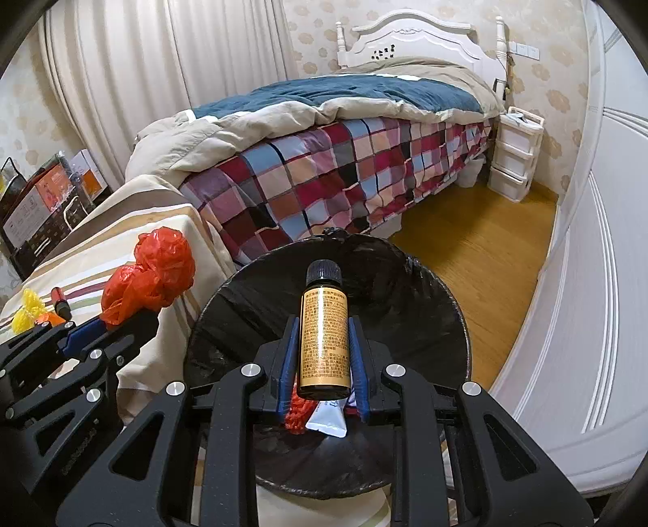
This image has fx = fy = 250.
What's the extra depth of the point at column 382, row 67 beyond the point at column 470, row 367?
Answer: ~1.239 m
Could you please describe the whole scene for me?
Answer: This is a bedroom with a white-framed bed, checked bedding, pale curtains and a wooden floor. In the foreground, black gripper jaws are positioned over a round container with a black liner, next to a striped fabric surface with some crumpled plastic on it. A small white set of drawers stands beside the bed.
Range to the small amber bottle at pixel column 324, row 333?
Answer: ~0.104 m
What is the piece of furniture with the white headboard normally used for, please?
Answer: Sleeping or resting
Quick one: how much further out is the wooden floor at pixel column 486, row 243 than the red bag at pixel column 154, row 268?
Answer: ~0.900 m
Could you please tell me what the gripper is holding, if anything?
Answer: A small amber bottle with a black cap
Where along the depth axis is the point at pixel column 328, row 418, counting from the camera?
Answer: ~0.214 m
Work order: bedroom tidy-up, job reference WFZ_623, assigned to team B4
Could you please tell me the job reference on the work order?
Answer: The job reference is WFZ_623.
